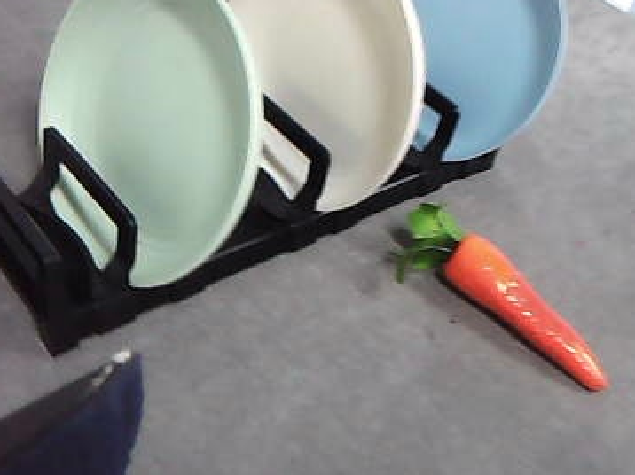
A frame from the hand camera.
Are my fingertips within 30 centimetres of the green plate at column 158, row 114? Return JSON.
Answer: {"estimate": false}
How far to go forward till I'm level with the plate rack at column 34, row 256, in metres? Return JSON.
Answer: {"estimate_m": 0.292}
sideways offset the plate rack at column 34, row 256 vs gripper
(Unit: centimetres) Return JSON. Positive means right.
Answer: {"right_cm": -21.0}
